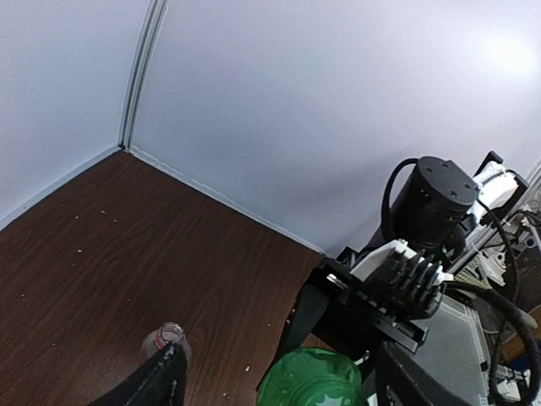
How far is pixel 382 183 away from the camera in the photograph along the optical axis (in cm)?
64.9

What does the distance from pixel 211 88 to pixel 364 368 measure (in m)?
0.642

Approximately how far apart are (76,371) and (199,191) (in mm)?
506

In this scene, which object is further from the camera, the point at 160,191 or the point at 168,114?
the point at 168,114

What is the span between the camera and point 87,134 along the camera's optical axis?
560mm

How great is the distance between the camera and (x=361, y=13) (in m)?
0.467

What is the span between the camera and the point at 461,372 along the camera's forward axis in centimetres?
57.2

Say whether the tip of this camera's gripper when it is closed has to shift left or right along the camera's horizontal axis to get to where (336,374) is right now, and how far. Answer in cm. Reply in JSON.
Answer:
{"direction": "right", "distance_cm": 2.5}

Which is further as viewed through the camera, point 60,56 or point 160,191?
point 160,191

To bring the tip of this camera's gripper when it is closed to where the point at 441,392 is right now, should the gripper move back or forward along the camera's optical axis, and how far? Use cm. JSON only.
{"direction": "back", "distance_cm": 3.7}

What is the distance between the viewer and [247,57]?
56.9cm

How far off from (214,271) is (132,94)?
51.5 centimetres

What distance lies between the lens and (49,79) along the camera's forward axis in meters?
0.367

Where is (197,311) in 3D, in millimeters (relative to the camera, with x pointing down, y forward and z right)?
(171, 455, -138)

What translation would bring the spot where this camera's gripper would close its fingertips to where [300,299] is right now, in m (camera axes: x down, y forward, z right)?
(0.005, 0.091, 0.014)

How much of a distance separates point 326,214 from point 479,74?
1.671ft

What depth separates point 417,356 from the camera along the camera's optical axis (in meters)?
0.568

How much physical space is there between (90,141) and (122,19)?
0.304m

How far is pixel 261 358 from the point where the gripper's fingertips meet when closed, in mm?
397

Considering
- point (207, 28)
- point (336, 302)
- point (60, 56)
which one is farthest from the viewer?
point (207, 28)

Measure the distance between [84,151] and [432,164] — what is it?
715 millimetres

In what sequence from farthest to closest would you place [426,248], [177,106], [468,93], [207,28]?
[177,106], [207,28], [468,93], [426,248]

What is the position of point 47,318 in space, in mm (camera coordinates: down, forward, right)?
(162, 313, -349)

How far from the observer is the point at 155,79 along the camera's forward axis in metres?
0.636

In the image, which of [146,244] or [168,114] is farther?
[168,114]

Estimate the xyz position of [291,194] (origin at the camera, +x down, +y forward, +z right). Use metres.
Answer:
(-0.043, 0.723, 0.034)

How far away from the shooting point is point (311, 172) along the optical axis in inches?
26.66
